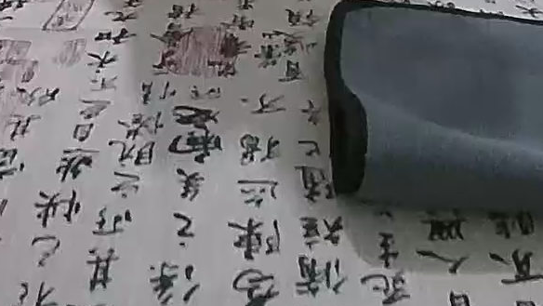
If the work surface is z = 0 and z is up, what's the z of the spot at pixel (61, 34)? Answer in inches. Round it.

0

